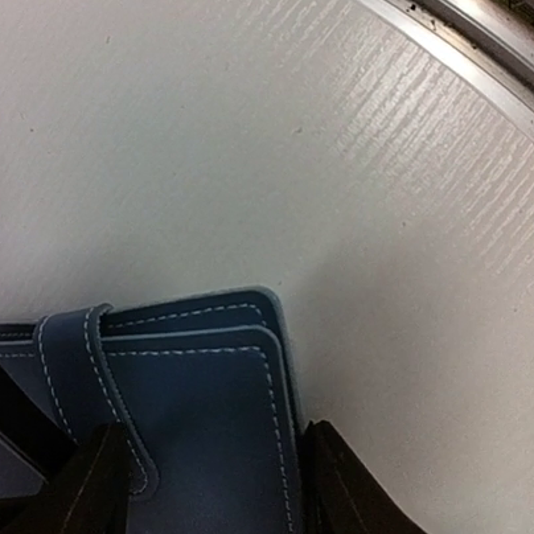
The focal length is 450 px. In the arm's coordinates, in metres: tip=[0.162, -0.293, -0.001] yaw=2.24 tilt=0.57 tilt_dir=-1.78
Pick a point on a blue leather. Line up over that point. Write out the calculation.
Blue leather: pixel (192, 373)
Where the gripper would land: (215, 447)
Offset right in the picture ≈ -0.004 m
Offset up in the picture ≈ 0.020 m
Picture right, in the arm's axes = (cos(yaw), sin(yaw)) = (cos(2.24), sin(2.24)) = (-0.620, 0.784)
Picture up, in the arm's axes = (-sin(yaw), cos(yaw)) = (-0.784, -0.620)
Move = offset right × picture right + offset up × picture up = -0.004 × (-0.620, 0.784) + 0.020 × (-0.784, -0.620) = (-0.013, -0.016) m
Goal = tip + move = (0.162, -0.293) + (-0.013, -0.016) = (0.149, -0.309) m
Length of the move = √((-0.013)² + (-0.016)²) = 0.021 m
Lined up to begin with (within 0.02 m)? 0.021 ≥ 0.02, so no
